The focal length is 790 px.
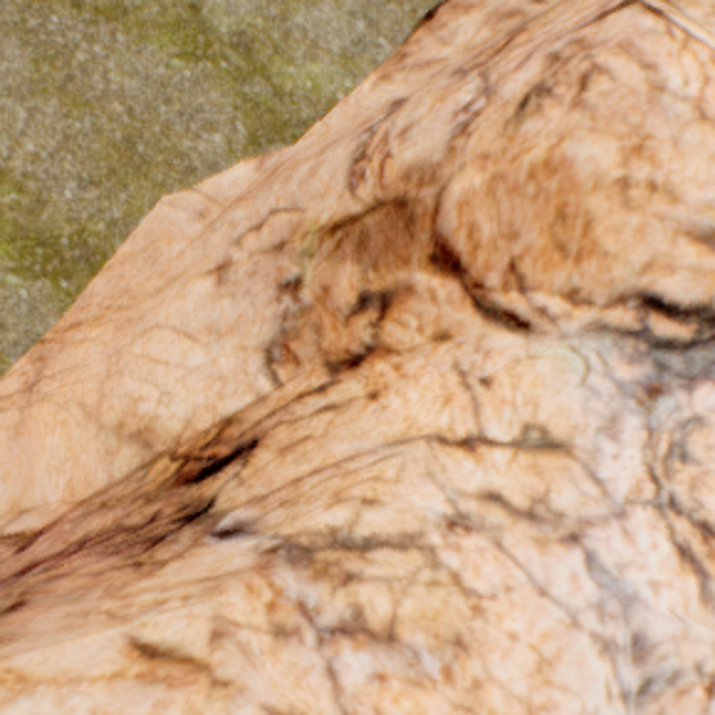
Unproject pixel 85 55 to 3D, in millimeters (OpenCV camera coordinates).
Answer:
(-3081, -3384, 8640)

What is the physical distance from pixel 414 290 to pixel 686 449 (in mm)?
2086

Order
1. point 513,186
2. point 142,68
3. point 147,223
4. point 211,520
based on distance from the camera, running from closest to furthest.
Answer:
point 211,520 < point 513,186 < point 147,223 < point 142,68

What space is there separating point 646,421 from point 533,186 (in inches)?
66.6

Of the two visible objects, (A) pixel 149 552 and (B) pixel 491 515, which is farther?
(B) pixel 491 515

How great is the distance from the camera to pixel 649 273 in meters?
5.61

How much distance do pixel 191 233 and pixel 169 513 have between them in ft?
12.2

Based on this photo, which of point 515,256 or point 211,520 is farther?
point 515,256

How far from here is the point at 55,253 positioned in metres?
7.98

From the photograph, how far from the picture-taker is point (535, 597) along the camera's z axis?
4.23 m

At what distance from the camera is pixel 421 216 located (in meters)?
6.07

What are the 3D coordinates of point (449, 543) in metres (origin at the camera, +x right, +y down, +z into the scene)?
(0.45, 1.01, 4.38)

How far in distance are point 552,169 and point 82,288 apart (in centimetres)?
475

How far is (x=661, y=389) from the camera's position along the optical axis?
5459mm

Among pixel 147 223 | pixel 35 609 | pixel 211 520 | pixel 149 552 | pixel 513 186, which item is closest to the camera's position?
pixel 35 609

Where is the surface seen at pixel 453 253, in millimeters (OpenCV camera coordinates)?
(640, -741, 6057)

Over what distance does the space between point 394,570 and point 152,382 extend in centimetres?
347

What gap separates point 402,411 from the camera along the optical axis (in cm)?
544

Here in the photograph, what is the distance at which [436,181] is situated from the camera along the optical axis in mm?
6059

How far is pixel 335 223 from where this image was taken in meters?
6.48

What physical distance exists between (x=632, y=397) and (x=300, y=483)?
7.19ft

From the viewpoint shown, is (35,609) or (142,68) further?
(142,68)

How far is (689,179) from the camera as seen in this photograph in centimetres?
555
